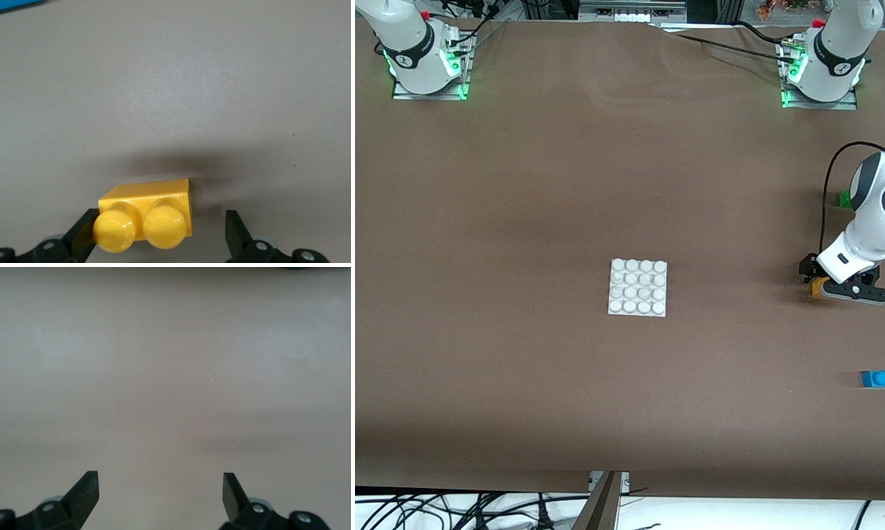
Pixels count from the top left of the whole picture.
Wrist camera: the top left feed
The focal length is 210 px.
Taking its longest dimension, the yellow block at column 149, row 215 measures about 6.2 cm.
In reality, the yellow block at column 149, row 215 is 4.3 cm wide.
